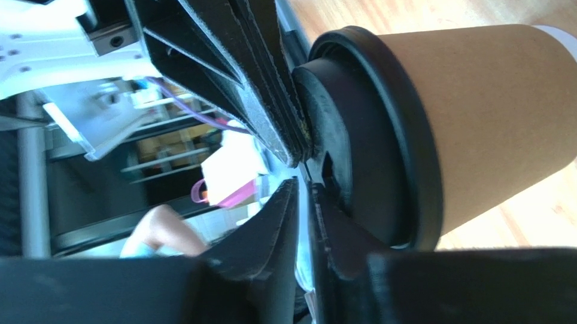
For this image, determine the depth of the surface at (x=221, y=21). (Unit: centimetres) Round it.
Maybe 13 cm.
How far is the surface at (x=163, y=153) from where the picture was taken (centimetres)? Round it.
Maybe 448 cm.
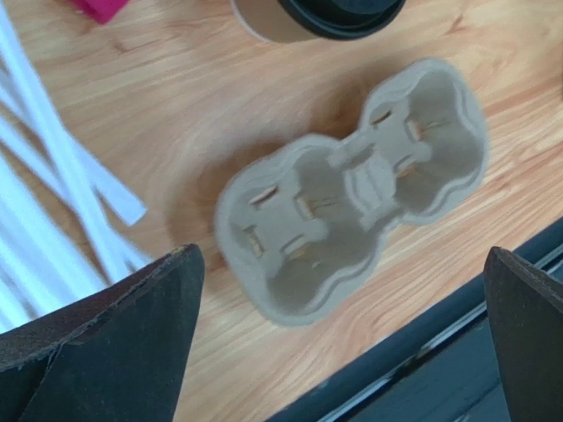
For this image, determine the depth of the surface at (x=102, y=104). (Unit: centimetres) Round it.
Maybe 32 cm.
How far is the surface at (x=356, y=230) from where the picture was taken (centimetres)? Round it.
Maybe 36 cm.
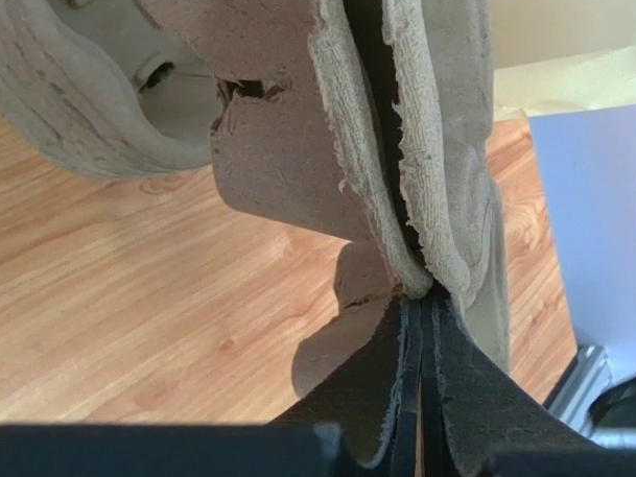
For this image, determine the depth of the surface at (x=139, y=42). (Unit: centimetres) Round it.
Maybe 29 cm.
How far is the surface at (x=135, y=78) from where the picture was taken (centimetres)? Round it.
Maybe 29 cm.
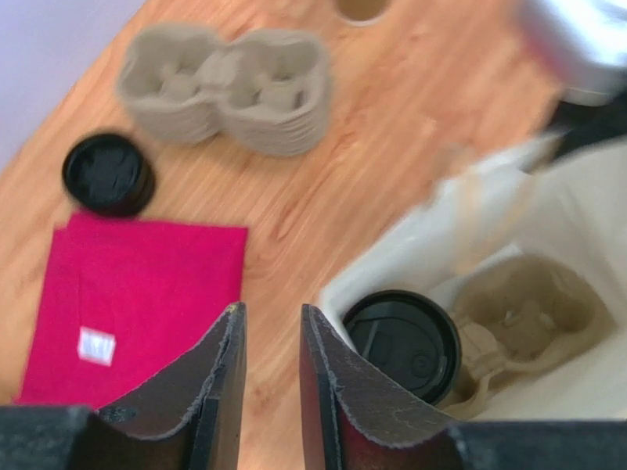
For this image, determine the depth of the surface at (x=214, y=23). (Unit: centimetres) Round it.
Maybe 64 cm.
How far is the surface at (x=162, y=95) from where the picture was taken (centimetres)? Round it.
Maybe 54 cm.
